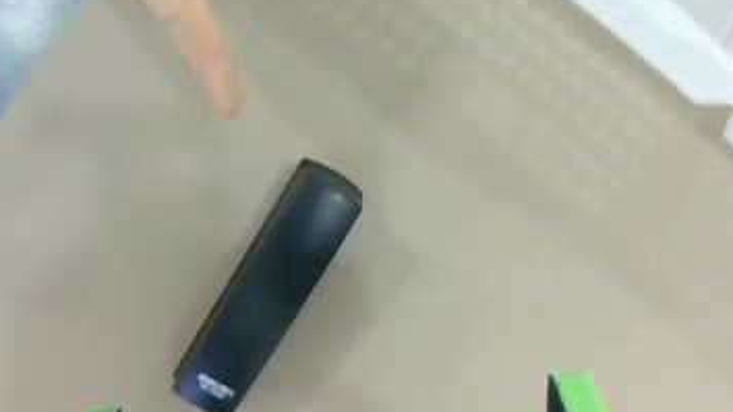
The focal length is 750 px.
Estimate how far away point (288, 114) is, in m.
0.34
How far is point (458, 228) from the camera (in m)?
0.35
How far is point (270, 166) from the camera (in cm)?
34.4
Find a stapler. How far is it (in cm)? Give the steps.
Position in the image: (268, 290)
Edge pixels: (198, 406), (336, 175)
Size in the image = sqrt((336 - 198)^2 + (406 - 175)^2) = 269 px
True size ≈ 11.3 cm
Depth = focal length * true size / size in the image = 750 * 11.3 / 269 = 31.5 cm
